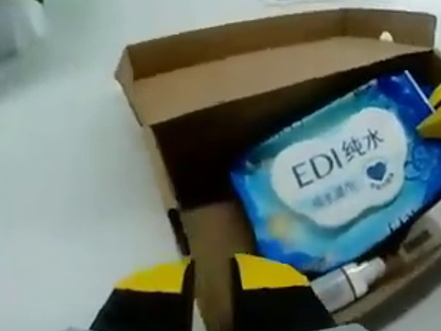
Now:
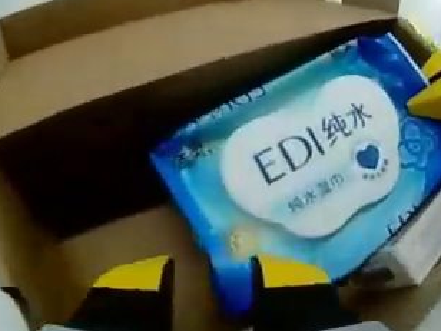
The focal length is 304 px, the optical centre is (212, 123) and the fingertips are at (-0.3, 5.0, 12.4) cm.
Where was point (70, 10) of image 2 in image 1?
[181, 45]
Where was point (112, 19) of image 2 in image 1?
[213, 54]
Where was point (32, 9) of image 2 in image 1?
[152, 41]
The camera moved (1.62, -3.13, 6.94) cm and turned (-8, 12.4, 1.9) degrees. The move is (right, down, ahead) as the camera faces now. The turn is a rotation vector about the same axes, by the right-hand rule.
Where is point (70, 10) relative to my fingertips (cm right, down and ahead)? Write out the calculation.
Match in image 1: (181, 45)
Lens distortion: too large to triangulate
Depth ≈ 22.6 cm
Right of the camera ≈ -12.1 cm
Down from the camera ≈ -9.6 cm
Offset = (right, down, depth) - fingertips = (-12.1, -9.6, 22.6) - (-0.3, 5.0, 12.4) = (-11.8, -14.6, 10.2) cm
Between the fingers? no
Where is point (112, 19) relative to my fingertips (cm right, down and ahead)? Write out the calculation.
Match in image 1: (213, 54)
Lens distortion: too large to triangulate
Depth ≈ 24.8 cm
Right of the camera ≈ -8.9 cm
Down from the camera ≈ -9.3 cm
Offset = (right, down, depth) - fingertips = (-8.9, -9.3, 24.8) - (-0.3, 5.0, 12.4) = (-8.6, -14.3, 12.4) cm
Between the fingers? no
